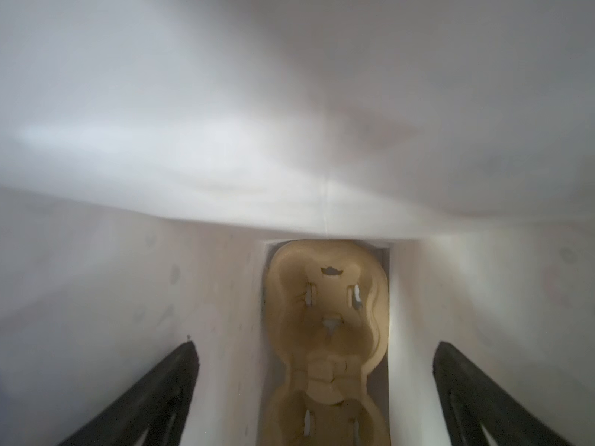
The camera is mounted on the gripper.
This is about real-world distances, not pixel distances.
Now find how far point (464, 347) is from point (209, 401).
12.5 cm or so.
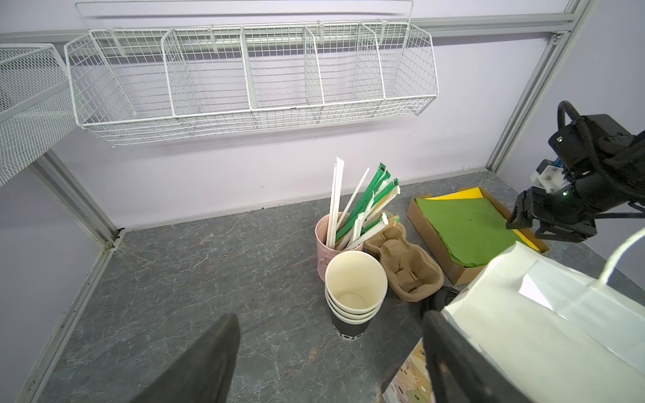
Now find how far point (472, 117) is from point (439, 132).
10.3 cm or so.
